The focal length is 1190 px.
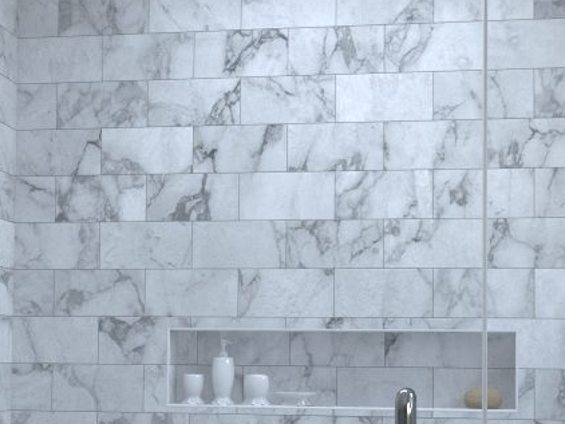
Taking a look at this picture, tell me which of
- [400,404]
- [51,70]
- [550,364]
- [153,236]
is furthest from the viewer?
[51,70]

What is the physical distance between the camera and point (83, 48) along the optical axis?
6546 millimetres

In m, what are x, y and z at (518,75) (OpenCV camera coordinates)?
(1.24, -0.71, 6.35)

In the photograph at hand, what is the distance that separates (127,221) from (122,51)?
102cm

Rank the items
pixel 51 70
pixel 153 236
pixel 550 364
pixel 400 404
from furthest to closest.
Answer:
1. pixel 51 70
2. pixel 153 236
3. pixel 550 364
4. pixel 400 404

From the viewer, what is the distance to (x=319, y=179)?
20.1ft

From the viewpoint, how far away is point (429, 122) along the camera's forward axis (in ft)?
20.5

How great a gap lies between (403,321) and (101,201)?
1682mm

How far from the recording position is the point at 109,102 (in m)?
6.40

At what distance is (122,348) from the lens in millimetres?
5753

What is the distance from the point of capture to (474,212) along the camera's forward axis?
602cm

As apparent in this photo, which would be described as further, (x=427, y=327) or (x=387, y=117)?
(x=387, y=117)

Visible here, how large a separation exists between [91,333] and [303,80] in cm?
176

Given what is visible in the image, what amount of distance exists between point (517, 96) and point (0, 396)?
3050 millimetres

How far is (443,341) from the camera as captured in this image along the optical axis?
19.0 feet

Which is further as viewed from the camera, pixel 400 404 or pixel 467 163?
pixel 467 163

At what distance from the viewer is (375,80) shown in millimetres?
6362

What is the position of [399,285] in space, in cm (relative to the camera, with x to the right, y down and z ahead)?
(57, 36, 584)

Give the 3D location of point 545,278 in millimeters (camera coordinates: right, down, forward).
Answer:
(1290, 331, 5854)

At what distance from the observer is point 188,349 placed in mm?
5825

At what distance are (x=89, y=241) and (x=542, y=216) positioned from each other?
2296 millimetres

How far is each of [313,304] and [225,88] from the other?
4.36 feet

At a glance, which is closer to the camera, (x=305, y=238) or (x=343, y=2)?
(x=305, y=238)
